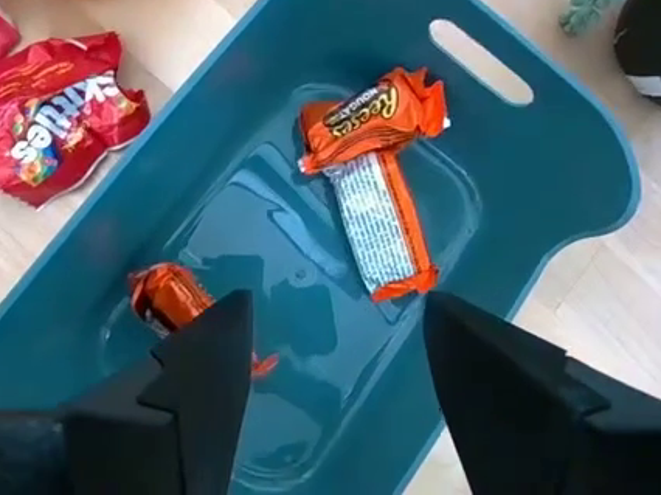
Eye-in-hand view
Operator: To place a cup beside the orange candy packet @ [169, 300] on the side away from the reddish packet @ [38, 114], should it go left or right of the orange candy packet @ [169, 300] in the image?
Robot: right
Operator: Want the blue bin @ [207, 202] closer to the image centre? Push it from which side, left or right?
Robot: left
Operator: If a reach ended at the orange candy packet @ [169, 300] instead of the reddish packet @ [38, 114], which way must the arm go to fix it, left or right?
Robot: left
